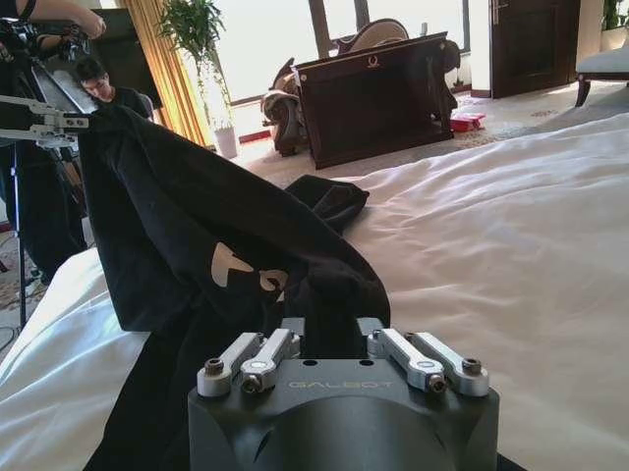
Query: Estimate the distance between the camera and the white lettering at pixel (224, 265).
Result: 0.32 meters
Query: The white lettering at pixel (224, 265) is how far from point (264, 149)?
Result: 4.06 meters
Query: What's the distance from my viewpoint to point (213, 95)?
Result: 4.35 meters
Query: Length of the straight line joining point (232, 153) and point (562, 291)?
Result: 4.15 meters
